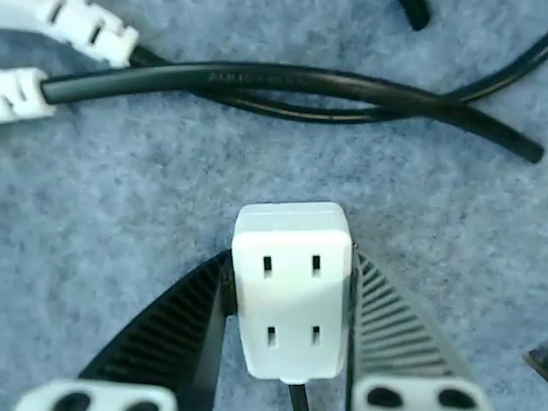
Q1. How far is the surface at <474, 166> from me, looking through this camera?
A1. It's roughly 11.7 cm from the lens.

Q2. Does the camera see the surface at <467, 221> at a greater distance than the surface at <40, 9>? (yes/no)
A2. Yes

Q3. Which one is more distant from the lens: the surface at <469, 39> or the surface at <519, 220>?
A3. The surface at <519, 220>, it's more distant.

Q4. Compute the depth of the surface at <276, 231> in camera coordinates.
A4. I'd say 11.0 cm.

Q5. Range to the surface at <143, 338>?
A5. It's 9.4 cm away.

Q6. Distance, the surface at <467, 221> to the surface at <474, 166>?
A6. 1.8 cm or so.

